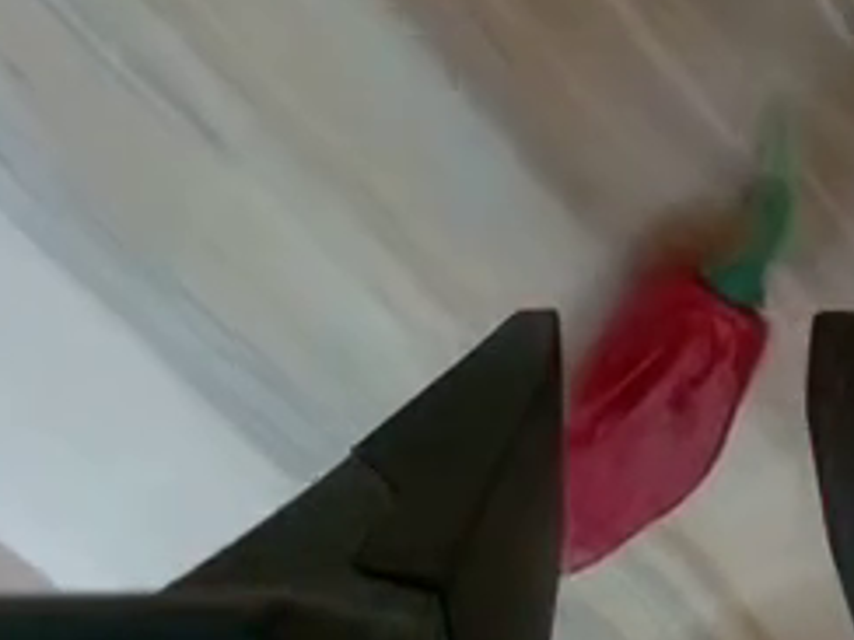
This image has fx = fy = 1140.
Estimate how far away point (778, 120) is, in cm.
10.8
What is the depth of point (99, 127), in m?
0.115
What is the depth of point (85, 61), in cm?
11.2
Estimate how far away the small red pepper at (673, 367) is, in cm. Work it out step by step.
Actual size ≈ 1.6 cm
Edge pixels: (598, 336), (743, 397)
Apparent size = √((743 - 598)² + (397 - 336)²) = 157 px
Distance = focal length · actual size / apparent size = 1140 · 1.6 / 157 = 11.6 cm
